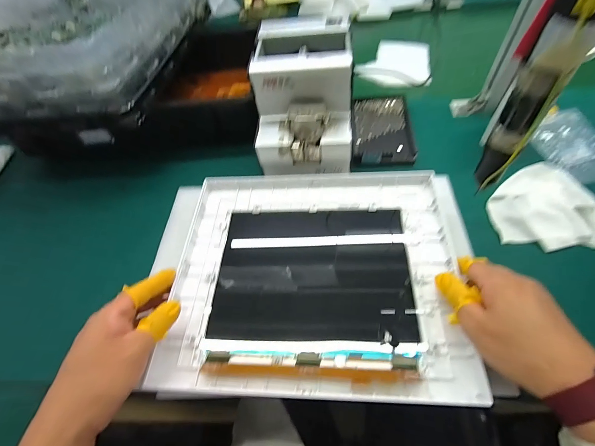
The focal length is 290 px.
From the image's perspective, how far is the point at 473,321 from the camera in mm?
240

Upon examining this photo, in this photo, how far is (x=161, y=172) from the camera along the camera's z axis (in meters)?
0.691

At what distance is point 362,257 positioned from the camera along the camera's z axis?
1035 mm

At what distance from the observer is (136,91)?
39.3 centimetres

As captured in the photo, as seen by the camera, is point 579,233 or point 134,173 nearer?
point 579,233

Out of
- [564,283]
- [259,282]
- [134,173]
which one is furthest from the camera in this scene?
[259,282]

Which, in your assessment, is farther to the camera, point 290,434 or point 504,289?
point 290,434

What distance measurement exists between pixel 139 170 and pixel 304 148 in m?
0.468

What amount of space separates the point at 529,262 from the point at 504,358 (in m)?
0.174

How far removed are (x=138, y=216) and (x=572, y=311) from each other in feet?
2.624

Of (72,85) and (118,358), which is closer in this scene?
(118,358)

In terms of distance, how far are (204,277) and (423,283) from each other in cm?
24.4

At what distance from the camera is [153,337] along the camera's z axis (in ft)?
0.869

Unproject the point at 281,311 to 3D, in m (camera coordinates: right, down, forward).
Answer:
(-0.065, 0.370, 1.210)

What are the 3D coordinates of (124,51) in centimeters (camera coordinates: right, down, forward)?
(-21.9, -21.7, 37.4)

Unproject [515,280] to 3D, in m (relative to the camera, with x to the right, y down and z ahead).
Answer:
(0.181, 0.048, 0.235)

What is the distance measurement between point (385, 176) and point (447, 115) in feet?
0.699

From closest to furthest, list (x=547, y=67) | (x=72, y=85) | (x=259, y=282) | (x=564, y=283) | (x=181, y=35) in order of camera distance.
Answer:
(x=547, y=67), (x=564, y=283), (x=72, y=85), (x=181, y=35), (x=259, y=282)

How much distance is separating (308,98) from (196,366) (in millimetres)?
330

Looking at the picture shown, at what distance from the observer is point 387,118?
465mm

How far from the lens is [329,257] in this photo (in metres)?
0.971

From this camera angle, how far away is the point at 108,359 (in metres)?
0.234

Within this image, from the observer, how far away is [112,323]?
25.2cm
